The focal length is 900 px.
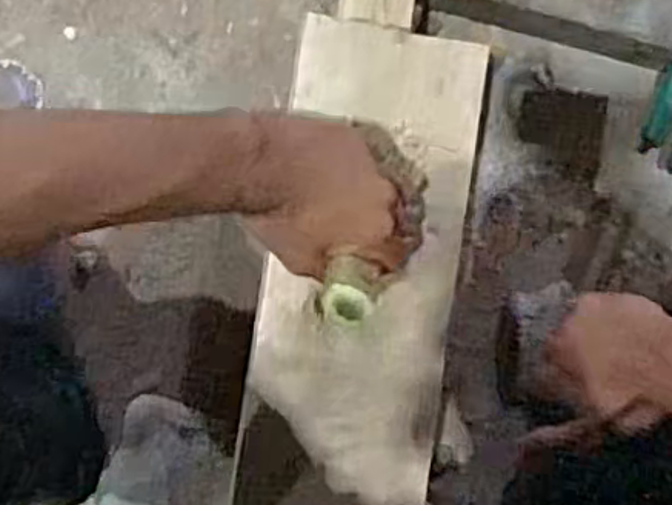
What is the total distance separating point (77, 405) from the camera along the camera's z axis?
70.2 centimetres

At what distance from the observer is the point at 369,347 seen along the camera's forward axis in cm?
64.0

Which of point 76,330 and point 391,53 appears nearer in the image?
point 391,53

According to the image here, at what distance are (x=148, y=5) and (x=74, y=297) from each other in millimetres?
245

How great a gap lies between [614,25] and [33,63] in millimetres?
472

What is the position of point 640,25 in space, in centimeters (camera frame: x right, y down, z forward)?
(25.0, -18.6, 71.5)

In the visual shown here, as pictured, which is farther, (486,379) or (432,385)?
(486,379)

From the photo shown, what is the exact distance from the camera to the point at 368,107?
0.64 metres

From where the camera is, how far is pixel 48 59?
2.389 feet

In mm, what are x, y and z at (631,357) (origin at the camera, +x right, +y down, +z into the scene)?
(180, 63, 542)

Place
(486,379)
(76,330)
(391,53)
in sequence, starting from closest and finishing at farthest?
(391,53) → (76,330) → (486,379)

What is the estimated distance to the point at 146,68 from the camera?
742mm

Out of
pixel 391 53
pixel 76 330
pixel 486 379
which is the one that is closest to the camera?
pixel 391 53

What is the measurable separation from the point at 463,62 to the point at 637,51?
10.77 inches

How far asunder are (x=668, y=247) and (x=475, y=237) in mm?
176

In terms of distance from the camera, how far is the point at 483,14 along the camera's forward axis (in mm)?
720

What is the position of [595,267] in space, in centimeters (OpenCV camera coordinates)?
(23.3, 1.2, 79.6)

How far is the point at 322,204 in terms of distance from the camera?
508 mm

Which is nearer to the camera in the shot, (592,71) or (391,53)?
(391,53)

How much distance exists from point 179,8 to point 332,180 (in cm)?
31.3

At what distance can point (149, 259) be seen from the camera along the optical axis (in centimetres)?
73.7

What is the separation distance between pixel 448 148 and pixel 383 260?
0.502 feet

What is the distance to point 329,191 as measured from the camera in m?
0.51
